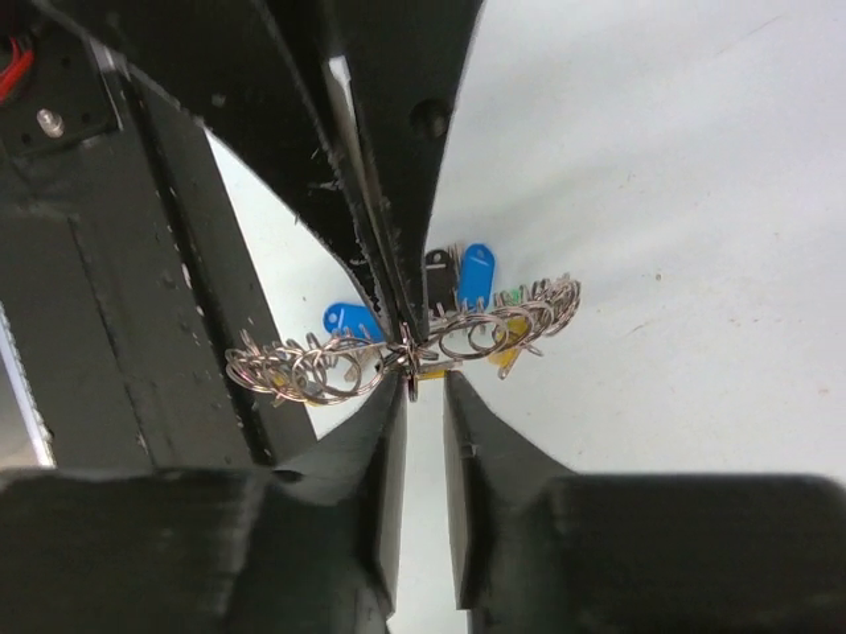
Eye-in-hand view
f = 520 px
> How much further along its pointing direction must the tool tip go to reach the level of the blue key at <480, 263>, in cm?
16.2 centimeters
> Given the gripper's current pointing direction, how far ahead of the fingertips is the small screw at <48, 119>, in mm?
236 millimeters
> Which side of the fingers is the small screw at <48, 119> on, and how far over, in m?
left by 0.251 meters
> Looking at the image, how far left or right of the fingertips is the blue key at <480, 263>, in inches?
right by 1.4 inches
